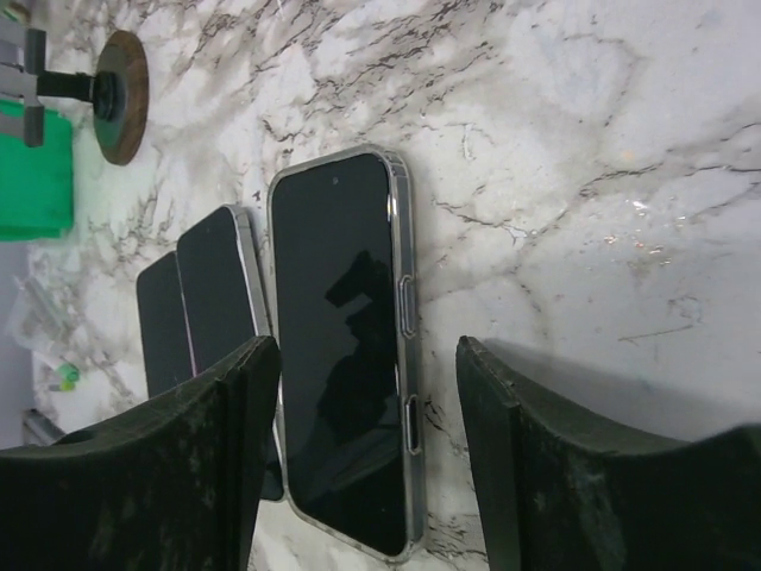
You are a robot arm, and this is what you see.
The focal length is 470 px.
The estimated depth of the green block at pixel x=36, y=175 from the camera is 16.2 inches.
Seen from the wrist camera, the black phone at pixel x=168, y=359 is offset from the fingertips by 5.1 inches to the left.
To reach the green block at pixel x=36, y=175, the hand has to go left.
Measured along the approach axis, the fingertips are short of the black phone at pixel x=168, y=359 by 2.9 inches.
